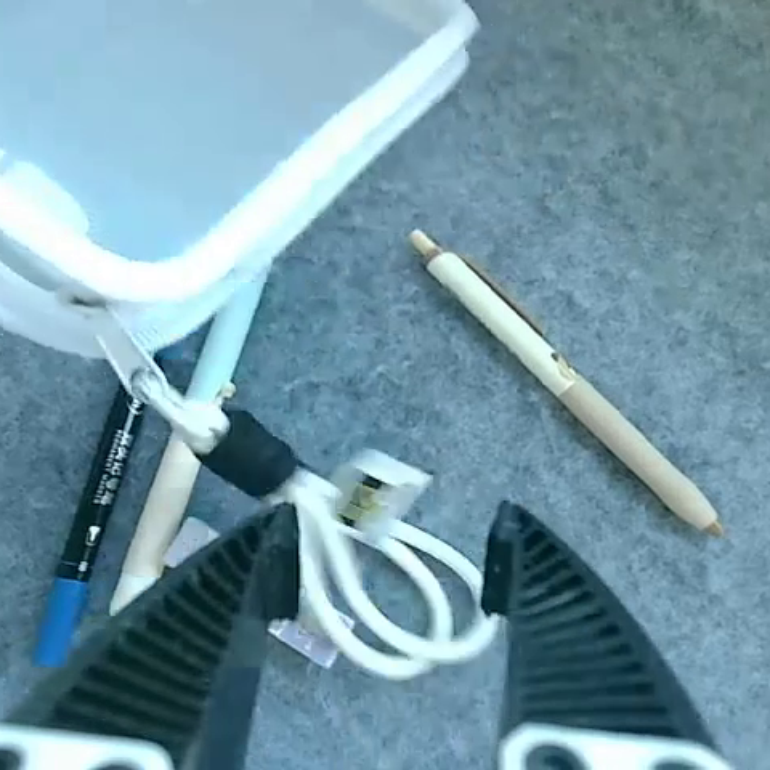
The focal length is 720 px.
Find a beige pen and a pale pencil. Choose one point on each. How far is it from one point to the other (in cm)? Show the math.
Beige pen: pixel (562, 377), depth: about 24.3 cm
Pale pencil: pixel (162, 520), depth: about 22.5 cm
Gap in the image plane: about 13.7 cm
Depth gap = 24.3 - 22.5 = 1.8 cm
Distance = sqrt(gap in the image plane^2 + depth gap^2) = sqrt(13.7^2 + 1.8^2) = 13.8 cm
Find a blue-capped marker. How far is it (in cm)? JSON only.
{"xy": [89, 520], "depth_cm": 22.4}
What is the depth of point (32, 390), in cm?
24.3
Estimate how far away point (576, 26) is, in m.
0.300
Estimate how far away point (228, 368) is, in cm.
24.1
